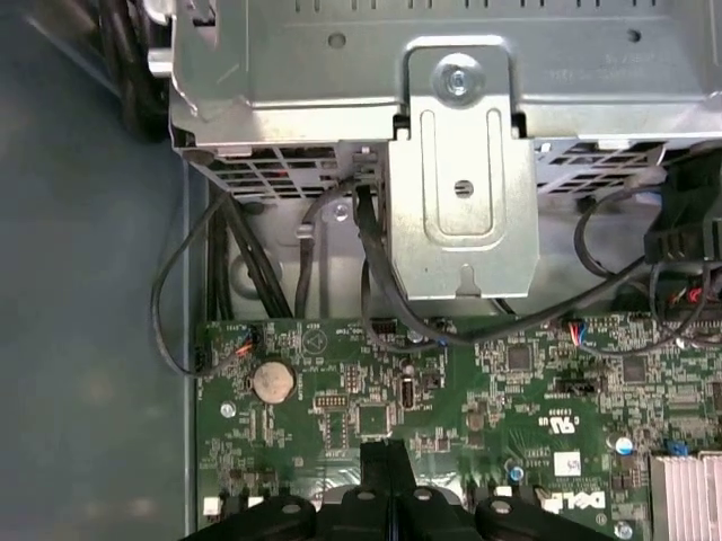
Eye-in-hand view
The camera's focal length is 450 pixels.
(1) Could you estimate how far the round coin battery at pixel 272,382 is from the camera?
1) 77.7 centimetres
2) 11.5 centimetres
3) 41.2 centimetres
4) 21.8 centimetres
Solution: 4
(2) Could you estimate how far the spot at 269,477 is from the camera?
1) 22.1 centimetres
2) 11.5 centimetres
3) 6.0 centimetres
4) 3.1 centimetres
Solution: 1
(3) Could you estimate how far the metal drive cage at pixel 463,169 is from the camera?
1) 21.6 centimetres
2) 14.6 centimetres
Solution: 2
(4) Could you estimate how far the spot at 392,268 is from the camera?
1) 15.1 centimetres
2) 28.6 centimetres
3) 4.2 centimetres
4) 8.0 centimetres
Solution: 1
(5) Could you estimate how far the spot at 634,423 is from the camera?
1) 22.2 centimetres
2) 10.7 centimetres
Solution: 1
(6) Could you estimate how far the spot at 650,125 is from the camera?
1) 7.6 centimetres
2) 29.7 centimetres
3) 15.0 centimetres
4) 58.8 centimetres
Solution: 3
